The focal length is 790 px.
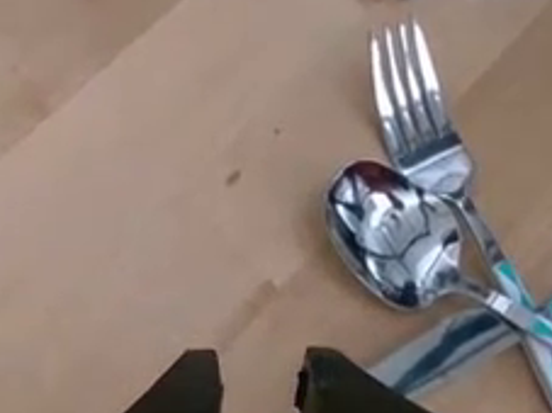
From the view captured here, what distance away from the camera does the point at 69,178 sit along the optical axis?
0.807 feet

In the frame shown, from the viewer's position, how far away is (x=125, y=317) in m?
0.242

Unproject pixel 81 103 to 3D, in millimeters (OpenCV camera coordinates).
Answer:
(-63, -33, 253)

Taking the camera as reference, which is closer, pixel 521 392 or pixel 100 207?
pixel 100 207

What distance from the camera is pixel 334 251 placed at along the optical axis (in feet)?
0.888

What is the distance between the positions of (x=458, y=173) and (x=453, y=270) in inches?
1.43

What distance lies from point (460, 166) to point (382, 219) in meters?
0.048

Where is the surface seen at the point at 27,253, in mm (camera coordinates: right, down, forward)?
(-77, 15, 237)

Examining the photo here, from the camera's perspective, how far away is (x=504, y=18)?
0.315 m

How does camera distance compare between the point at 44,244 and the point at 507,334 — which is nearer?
the point at 44,244

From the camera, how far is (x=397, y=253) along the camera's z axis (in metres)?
0.258

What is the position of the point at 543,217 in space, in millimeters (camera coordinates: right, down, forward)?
(98, 5, 302)

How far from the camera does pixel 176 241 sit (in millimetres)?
253

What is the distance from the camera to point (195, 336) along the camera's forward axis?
24.8 cm

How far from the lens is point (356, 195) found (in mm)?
255

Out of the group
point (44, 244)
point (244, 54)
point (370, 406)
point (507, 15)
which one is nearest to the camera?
point (370, 406)

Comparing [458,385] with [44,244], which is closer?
[44,244]

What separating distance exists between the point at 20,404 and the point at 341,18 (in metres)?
0.174

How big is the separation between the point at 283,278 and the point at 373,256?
30 millimetres

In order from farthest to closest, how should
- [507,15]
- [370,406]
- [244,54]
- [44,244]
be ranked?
[507,15] → [244,54] → [44,244] → [370,406]

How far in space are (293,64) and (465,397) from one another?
13.0 cm

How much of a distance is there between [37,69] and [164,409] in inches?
7.55

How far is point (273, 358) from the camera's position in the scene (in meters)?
0.255
